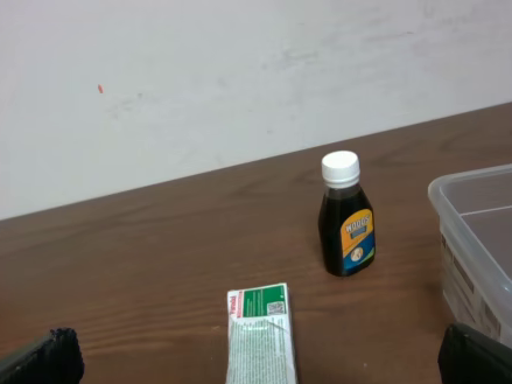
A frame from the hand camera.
What width must the gripper clear to close on the small dark bottle? [centimetres] Leave out the unit.
4.5
distance from camera to the small dark bottle? [centimetres] Leave out the unit.
31.8
